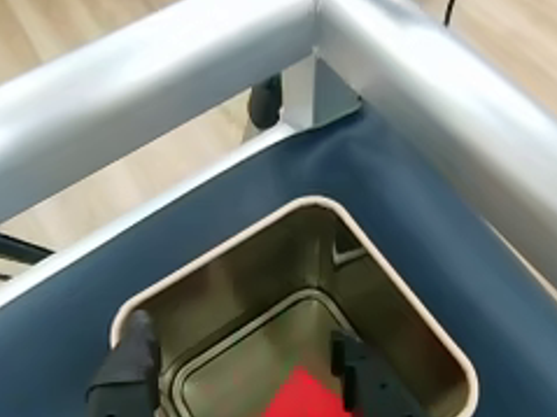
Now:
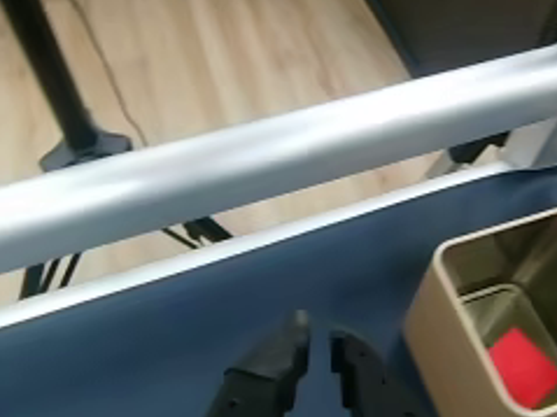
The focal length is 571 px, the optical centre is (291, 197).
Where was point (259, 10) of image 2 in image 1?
out of view
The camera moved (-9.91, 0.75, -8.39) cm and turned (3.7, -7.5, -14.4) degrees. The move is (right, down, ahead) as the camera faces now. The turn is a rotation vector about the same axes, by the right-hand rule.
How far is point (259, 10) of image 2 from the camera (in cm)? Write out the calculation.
In image 1: out of view, so can't triangulate
Depth ≈ 165.4 cm
